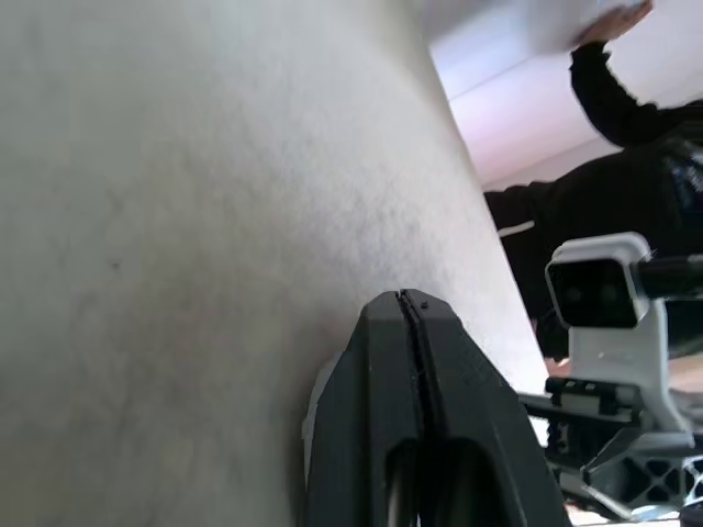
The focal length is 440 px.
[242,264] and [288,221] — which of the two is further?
[288,221]

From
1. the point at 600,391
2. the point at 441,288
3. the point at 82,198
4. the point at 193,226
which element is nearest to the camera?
the point at 82,198

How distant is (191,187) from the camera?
114 mm

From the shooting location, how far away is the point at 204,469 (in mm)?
82

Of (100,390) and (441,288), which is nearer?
(100,390)

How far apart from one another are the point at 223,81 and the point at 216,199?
0.181 feet

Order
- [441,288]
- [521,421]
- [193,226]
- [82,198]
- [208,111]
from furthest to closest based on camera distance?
[441,288] > [208,111] > [193,226] > [82,198] > [521,421]

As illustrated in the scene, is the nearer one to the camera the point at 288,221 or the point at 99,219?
the point at 99,219

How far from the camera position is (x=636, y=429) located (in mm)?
178

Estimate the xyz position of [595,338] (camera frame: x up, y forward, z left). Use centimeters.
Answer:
(-4.0, 23.0, -13.0)

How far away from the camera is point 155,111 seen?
11.6 cm

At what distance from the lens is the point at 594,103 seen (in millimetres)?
866

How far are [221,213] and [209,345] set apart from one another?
4.0cm

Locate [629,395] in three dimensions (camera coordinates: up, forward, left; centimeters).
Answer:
(-6.1, 19.9, -13.0)

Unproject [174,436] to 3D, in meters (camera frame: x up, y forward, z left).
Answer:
(-0.032, 0.080, 0.033)

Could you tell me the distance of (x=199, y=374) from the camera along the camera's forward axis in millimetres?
89

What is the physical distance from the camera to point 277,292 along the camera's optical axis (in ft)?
0.409

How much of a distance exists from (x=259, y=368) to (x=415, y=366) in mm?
48

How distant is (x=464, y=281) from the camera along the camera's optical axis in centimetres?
31.3

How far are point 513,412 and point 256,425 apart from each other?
57 millimetres

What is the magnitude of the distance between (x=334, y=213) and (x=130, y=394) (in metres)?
0.114

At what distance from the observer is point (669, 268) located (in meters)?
0.204

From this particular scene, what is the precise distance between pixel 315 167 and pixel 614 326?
17.3 cm
